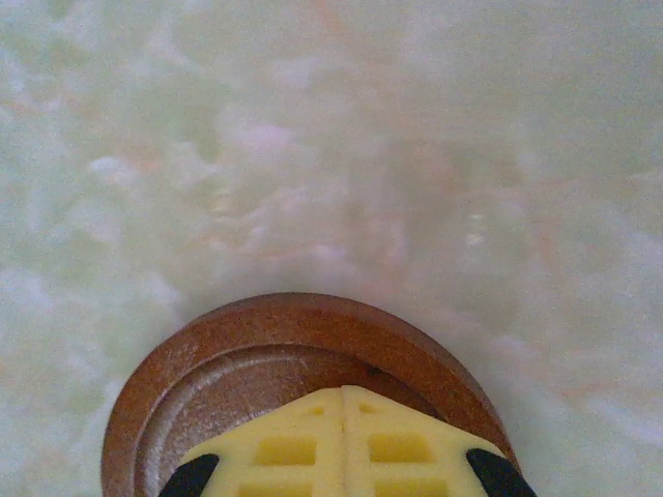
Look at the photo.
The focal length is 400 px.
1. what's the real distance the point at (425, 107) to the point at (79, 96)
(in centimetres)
8.8 centimetres
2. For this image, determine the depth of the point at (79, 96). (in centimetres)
10.3 centimetres
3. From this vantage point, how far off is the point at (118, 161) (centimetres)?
10.4 centimetres
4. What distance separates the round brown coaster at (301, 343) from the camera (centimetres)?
9.1 centimetres
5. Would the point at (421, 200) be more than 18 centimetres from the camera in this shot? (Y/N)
N
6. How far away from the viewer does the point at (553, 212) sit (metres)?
0.089 metres
